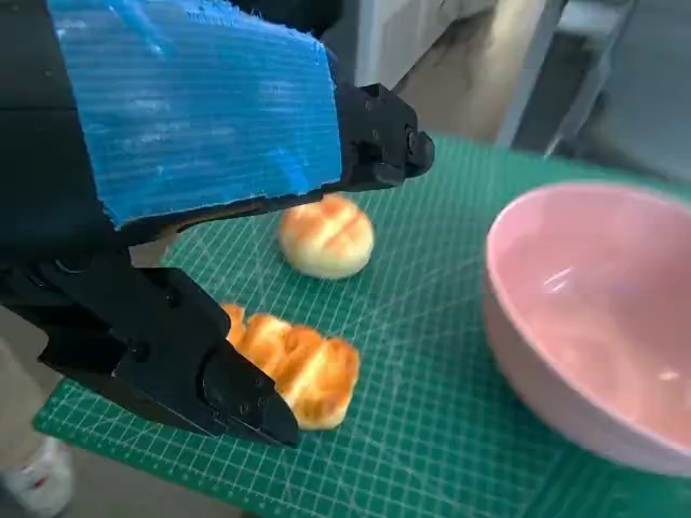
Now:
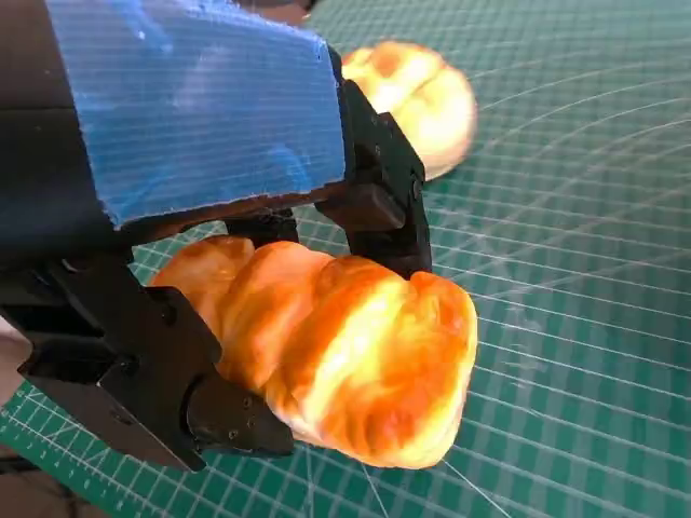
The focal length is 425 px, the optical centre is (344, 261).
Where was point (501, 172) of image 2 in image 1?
[386, 276]
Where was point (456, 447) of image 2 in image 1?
[359, 423]
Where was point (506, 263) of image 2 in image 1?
[386, 328]
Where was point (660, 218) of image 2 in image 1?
[460, 311]
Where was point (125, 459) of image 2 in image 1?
[154, 439]
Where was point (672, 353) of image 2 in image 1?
[458, 377]
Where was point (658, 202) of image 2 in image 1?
[460, 302]
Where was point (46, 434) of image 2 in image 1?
[86, 426]
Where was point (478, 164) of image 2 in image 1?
[375, 271]
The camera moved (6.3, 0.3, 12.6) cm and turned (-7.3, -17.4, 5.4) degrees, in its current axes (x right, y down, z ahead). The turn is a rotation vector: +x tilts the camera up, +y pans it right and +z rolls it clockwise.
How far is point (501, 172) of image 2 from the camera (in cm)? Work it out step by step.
Same point in image 1: (386, 276)
Lens distortion: small
Without the rotation = (386, 276) rotated by (7.3, 17.4, -5.4) degrees = (524, 210)
Parallax in y = 210 - 172 = 38 px
Pixels from centre = 210 - 261 = -51 px
Depth = (focal length * move down - pixels from centre * move ahead) / parallax = (425 * 0.3 - (-51) * 12.6) / 38 = (127.5 - (-642.6)) / 38 = 770.1 / 38 = 20.3 cm
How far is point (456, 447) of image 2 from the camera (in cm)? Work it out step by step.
Same point in image 1: (359, 423)
Lens distortion: small
Without the rotation = (359, 423) rotated by (7.3, 17.4, -5.4) degrees = (504, 363)
Parallax in y = 363 - 447 = -84 px
Pixels from centre = 363 - 261 = 102 px
Depth = (focal length * move down - pixels from centre * move ahead) / parallax = (425 * 0.3 - 102 * 12.6) / (-84) = (127.5 - 1285.2) / (-84) = -1157.7 / (-84) = 13.8 cm
